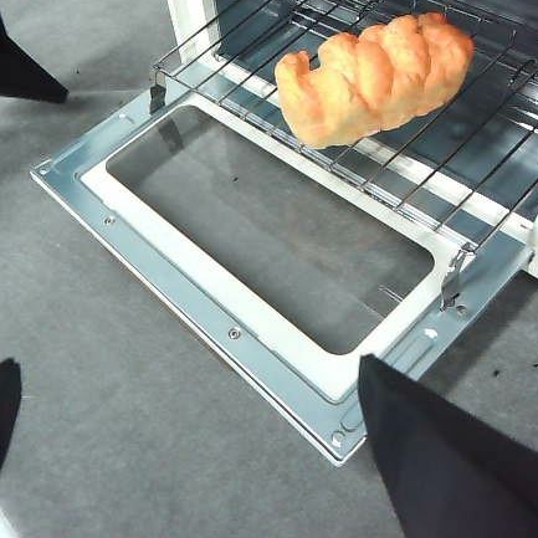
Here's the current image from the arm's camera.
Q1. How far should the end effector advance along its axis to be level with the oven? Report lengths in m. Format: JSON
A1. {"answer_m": 0.245}

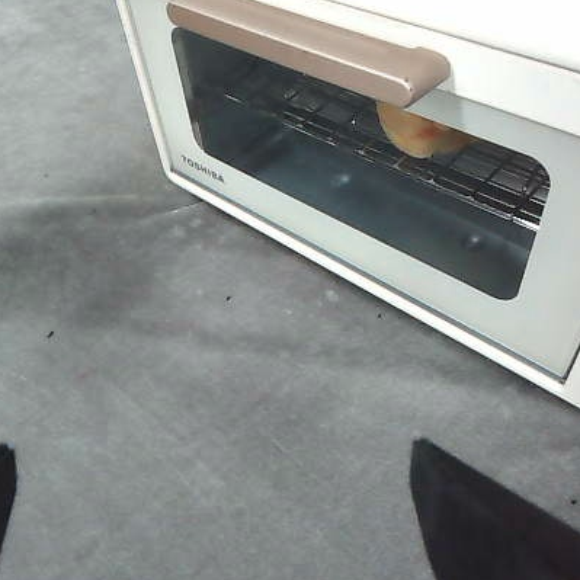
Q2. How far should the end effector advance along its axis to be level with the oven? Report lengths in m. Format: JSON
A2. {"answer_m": 0.297}

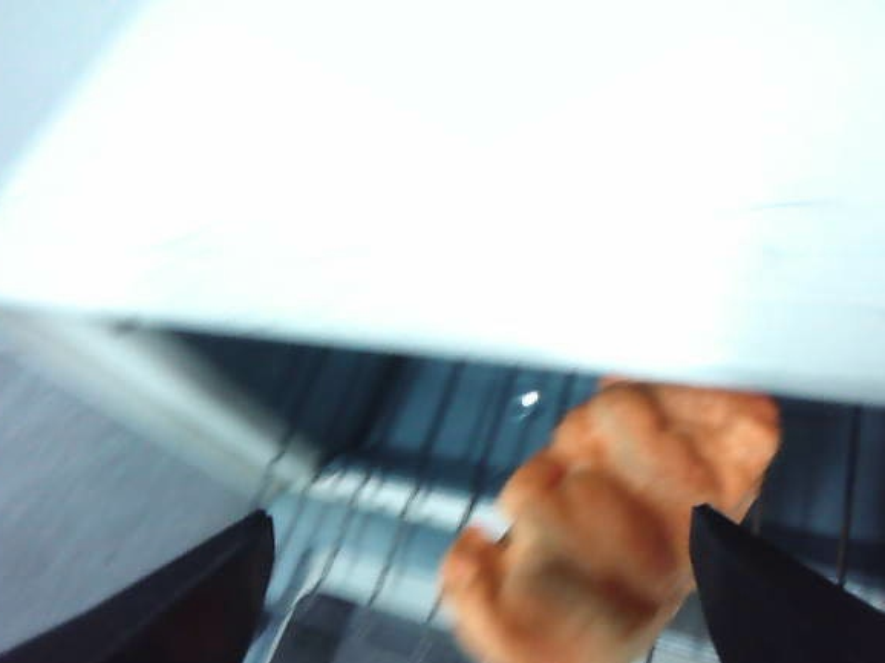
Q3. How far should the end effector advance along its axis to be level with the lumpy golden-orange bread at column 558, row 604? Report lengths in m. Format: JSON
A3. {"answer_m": 0.034}

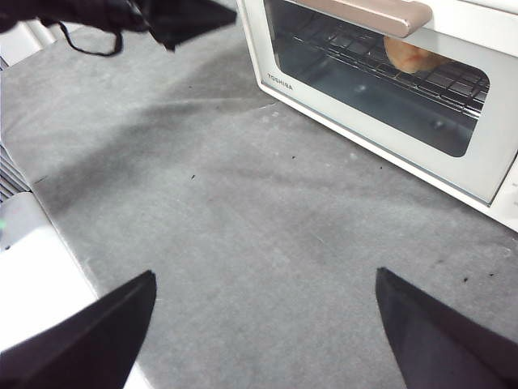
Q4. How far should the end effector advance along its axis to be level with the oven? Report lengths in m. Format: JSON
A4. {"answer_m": 0.297}

